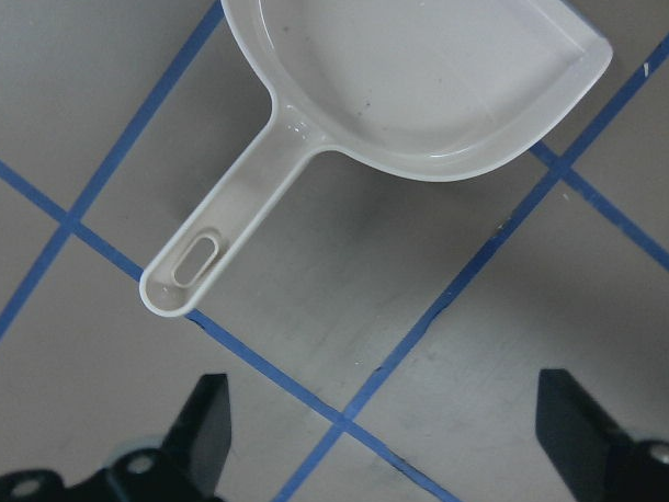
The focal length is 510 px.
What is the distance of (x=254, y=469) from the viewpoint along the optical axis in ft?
1.28

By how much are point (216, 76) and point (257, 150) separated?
0.09 metres

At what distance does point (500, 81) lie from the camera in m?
0.33

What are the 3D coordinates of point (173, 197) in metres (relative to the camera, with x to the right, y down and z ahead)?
(-0.109, -0.036, 0.352)

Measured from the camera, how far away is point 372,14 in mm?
326

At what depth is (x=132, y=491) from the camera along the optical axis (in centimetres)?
8.9

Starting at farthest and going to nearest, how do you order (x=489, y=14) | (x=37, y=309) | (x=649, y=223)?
1. (x=37, y=309)
2. (x=649, y=223)
3. (x=489, y=14)

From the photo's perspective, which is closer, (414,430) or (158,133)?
(158,133)

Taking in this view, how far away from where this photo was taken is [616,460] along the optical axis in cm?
10.2

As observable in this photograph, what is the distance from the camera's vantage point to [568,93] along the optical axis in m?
0.32

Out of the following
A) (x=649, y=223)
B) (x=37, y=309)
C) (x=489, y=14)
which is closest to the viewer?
(x=489, y=14)

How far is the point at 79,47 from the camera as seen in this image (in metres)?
0.34

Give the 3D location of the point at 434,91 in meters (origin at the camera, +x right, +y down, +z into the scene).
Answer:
(0.065, -0.104, 0.333)

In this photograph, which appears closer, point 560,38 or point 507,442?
point 560,38

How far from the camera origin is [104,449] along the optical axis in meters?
0.39

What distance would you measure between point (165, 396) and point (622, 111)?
0.38 meters

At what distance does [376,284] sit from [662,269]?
20.0cm

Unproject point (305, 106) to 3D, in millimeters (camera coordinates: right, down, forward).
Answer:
(-19, -94, 333)

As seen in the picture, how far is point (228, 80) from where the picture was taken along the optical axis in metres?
0.34

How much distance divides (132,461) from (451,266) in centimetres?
28.7

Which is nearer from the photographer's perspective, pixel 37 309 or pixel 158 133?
pixel 158 133

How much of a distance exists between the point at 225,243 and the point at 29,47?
0.20m

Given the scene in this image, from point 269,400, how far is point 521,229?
0.715 ft
